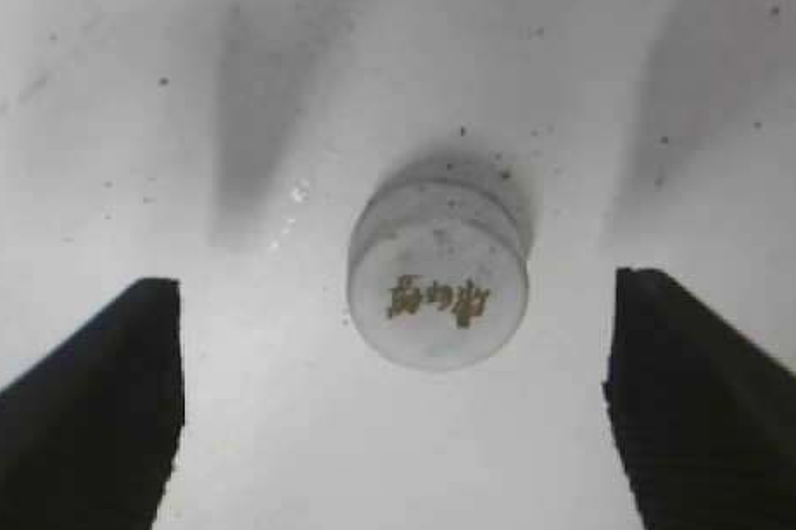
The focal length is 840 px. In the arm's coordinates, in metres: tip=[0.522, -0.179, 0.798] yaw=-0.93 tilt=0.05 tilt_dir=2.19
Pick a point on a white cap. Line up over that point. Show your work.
White cap: pixel (437, 278)
Where the gripper would land: (403, 297)
Gap right in the picture ≈ 0.005 m
Gap up in the picture ≈ 0.003 m
Picture right, in the arm's axes = (cos(yaw), sin(yaw)) = (cos(-0.93), sin(-0.93)) = (0.598, -0.802)
Picture up, in the arm's axes = (-sin(yaw), cos(yaw)) = (0.802, 0.598)
Move = gap right * picture right + gap up * picture up = 0.005 * (0.598, -0.802) + 0.003 * (0.802, 0.598) = (0.005, -0.002) m
Goal = tip + move = (0.522, -0.179) + (0.005, -0.002) = (0.527, -0.181) m
Length of the move = sqrt(0.005^2 + (-0.002)^2) = 0.005 m
Lined up before the move (within 0.02 m)? 0.005 < 0.02, so yes
